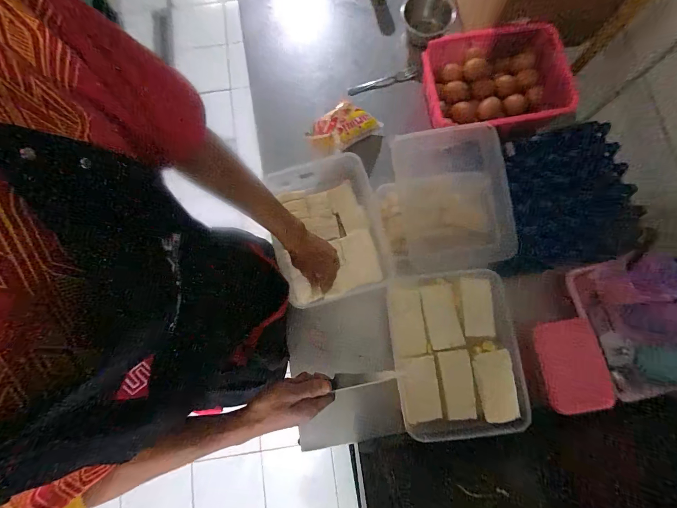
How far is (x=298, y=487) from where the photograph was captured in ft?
4.46

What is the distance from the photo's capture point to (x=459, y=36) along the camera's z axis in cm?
68.6

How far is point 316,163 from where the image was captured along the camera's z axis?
66.3 cm

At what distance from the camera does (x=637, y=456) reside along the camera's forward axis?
1.635ft

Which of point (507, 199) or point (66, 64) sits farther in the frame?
point (507, 199)

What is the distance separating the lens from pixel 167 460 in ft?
1.32

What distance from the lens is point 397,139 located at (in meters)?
0.65

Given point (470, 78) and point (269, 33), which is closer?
point (470, 78)

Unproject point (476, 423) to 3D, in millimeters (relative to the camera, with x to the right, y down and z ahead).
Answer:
(246, 301, 559)

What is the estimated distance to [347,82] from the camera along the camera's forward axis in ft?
2.58

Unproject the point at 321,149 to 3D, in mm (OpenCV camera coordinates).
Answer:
(-41, -246, 743)

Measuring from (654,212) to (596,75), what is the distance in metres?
0.35

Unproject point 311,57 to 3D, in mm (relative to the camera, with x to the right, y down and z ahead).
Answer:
(-69, -505, 809)

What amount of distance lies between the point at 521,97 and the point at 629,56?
25.2cm

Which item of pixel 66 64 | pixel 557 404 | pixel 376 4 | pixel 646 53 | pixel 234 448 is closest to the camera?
pixel 66 64

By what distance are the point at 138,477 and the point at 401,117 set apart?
2.707ft

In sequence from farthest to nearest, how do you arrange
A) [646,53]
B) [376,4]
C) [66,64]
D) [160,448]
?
[376,4]
[646,53]
[160,448]
[66,64]

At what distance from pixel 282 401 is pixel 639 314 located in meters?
0.68

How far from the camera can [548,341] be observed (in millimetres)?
603

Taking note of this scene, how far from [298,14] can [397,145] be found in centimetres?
53.0

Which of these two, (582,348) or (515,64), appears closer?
(582,348)

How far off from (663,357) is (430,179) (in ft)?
1.78

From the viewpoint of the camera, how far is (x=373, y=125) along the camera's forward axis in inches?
27.96
